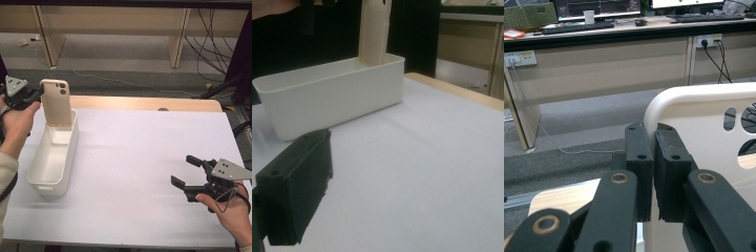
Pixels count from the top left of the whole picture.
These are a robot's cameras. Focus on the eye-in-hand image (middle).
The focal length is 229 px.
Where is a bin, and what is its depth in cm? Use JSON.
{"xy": [333, 94], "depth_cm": 40.0}
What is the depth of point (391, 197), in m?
0.277
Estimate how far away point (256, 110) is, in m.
0.510
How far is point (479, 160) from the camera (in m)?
0.330
